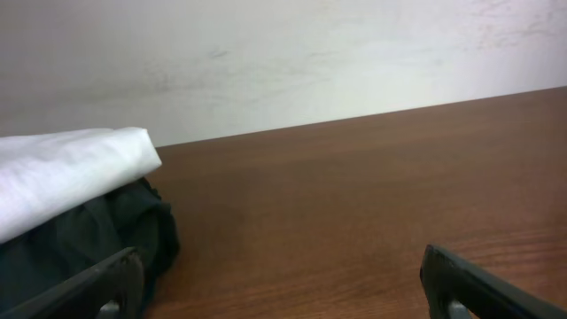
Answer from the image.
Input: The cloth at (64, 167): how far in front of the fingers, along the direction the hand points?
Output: It's 122 mm.
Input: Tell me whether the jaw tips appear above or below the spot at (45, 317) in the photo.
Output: The jaw tips appear above the spot at (45, 317) in the photo.
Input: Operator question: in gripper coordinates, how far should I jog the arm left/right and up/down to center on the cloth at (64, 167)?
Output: It's 168 mm left and 29 mm down in the gripper's frame.
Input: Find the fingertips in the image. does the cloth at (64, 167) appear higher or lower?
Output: In the image, the cloth at (64, 167) appears higher than the fingertips.
